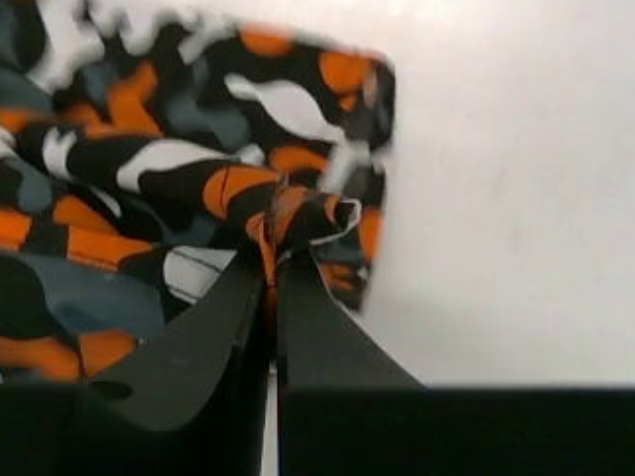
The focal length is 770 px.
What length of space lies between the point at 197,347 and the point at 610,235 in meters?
0.304

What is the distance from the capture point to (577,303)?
0.362m

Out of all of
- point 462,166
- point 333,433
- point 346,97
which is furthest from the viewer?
point 462,166

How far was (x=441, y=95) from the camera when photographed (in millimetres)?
347

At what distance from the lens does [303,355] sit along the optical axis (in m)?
0.089

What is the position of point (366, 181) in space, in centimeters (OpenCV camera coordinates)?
(2.1, -2.4, 32.5)

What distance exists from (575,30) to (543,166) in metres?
0.063

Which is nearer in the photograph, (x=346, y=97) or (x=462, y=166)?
(x=346, y=97)

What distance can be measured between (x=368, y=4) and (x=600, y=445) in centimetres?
32.9

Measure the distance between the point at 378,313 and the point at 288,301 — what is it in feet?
0.855

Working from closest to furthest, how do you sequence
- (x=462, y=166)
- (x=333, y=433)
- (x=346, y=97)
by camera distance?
(x=333, y=433), (x=346, y=97), (x=462, y=166)

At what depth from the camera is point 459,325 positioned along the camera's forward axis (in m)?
0.365

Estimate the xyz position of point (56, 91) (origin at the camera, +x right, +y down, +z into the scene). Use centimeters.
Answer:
(-11.2, -6.3, 32.4)

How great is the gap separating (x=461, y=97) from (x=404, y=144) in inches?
1.32

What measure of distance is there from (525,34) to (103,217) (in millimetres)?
212

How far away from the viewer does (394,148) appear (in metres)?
0.351

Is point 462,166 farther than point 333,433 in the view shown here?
Yes

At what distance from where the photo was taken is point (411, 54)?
1.129 feet

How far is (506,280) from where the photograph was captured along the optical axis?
36.1 cm

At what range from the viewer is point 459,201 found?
35.5cm

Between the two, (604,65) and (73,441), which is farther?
(604,65)

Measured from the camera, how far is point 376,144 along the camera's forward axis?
334mm

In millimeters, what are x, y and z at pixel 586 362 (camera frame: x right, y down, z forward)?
(125, 57, 366)
